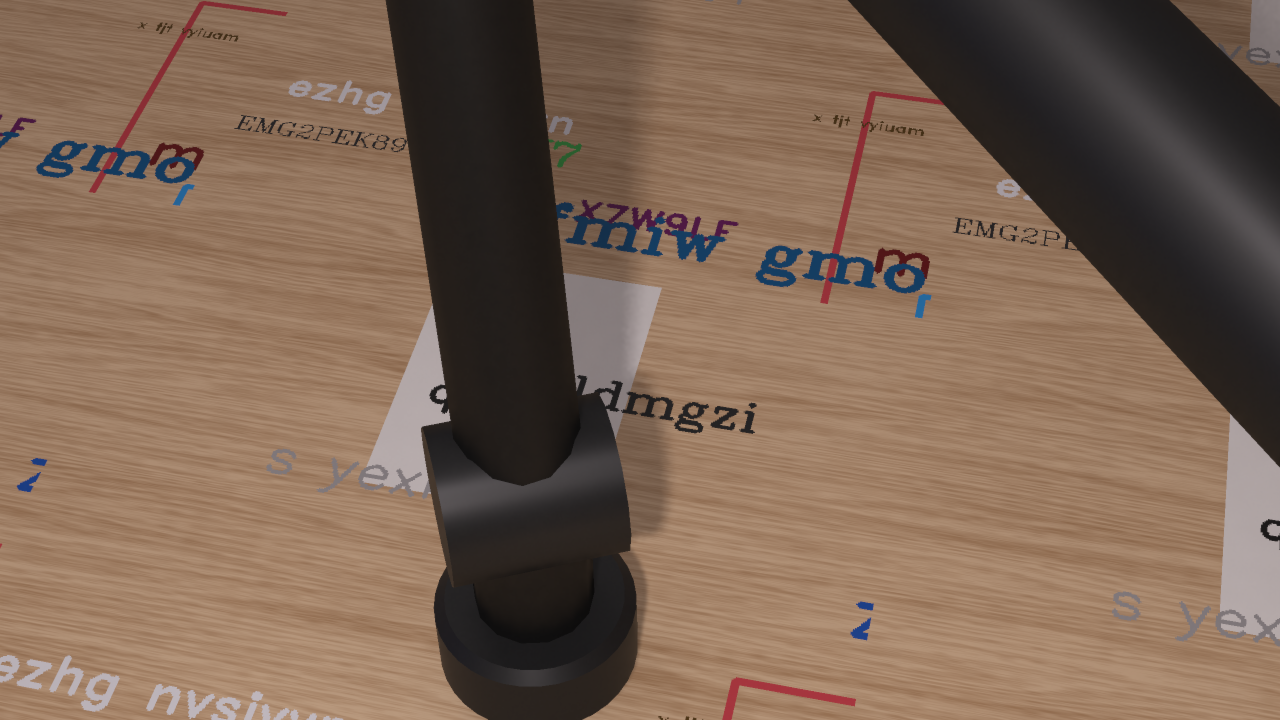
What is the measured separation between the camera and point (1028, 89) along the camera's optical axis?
0.361 meters

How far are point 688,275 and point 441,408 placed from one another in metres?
0.123

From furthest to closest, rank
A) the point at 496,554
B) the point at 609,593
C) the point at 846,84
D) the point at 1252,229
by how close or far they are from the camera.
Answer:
the point at 846,84 → the point at 609,593 → the point at 496,554 → the point at 1252,229

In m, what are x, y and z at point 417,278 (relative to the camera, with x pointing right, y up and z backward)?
(-0.094, 0.034, -0.885)

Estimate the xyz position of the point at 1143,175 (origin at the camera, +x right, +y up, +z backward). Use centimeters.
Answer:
(8.3, 3.1, -34.7)

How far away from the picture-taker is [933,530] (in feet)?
2.597

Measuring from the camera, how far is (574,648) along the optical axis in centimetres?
71.6

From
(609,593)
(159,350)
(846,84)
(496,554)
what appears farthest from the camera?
(846,84)

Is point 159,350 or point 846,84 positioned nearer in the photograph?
point 159,350

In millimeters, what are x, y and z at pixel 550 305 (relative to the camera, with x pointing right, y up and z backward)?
(-27, 16, -633)

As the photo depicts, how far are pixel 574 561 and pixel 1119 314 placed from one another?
29.7cm

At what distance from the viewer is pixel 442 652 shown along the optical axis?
73.3 cm

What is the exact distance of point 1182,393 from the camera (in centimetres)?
83.5

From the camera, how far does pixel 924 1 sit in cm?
37.5

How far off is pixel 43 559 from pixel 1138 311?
537 mm

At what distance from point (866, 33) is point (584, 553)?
1.307 ft

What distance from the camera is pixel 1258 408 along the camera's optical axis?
13.29 inches

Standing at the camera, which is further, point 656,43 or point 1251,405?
point 656,43

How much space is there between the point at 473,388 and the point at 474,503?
4.0 centimetres

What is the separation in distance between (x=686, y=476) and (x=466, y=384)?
0.607ft

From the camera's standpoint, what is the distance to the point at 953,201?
911mm

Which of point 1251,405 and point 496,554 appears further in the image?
point 496,554

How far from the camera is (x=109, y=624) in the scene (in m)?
0.769
